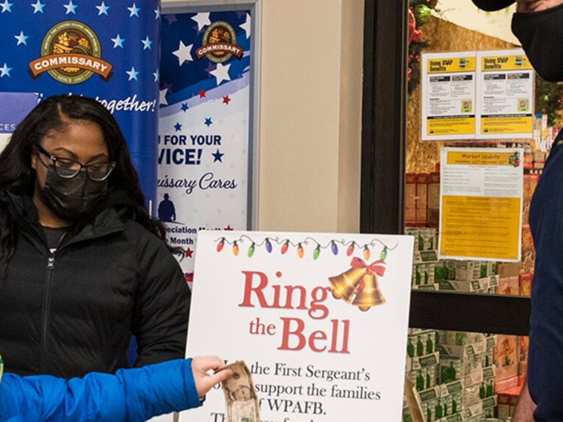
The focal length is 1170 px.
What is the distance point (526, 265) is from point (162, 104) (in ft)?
3.71

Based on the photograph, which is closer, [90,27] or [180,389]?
[180,389]

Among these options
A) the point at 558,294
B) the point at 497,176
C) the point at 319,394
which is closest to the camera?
the point at 558,294

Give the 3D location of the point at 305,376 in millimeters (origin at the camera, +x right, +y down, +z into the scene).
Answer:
(46, 320, 2252)

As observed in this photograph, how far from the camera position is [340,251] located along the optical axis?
2.28 meters

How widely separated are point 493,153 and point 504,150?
0.09 ft

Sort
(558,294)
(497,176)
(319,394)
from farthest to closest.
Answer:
(497,176), (319,394), (558,294)

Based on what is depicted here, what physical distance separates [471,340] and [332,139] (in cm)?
65

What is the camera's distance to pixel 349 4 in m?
3.19

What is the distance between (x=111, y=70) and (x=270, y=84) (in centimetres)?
44

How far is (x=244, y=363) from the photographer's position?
6.96 feet

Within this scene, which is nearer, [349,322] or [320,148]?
[349,322]

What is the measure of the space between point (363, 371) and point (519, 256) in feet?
3.22

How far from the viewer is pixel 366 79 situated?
3.24 meters

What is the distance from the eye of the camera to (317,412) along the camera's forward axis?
7.31 ft

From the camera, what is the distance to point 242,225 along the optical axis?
3282 mm

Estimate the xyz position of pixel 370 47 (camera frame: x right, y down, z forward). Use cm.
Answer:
(24, -45, 325)

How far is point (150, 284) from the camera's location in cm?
247

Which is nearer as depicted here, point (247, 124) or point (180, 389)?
point (180, 389)

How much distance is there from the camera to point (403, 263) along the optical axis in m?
2.24

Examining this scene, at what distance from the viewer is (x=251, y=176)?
10.7ft

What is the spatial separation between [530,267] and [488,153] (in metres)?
0.32

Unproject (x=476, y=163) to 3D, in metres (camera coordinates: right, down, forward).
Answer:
(0.52, -0.12, 3.11)
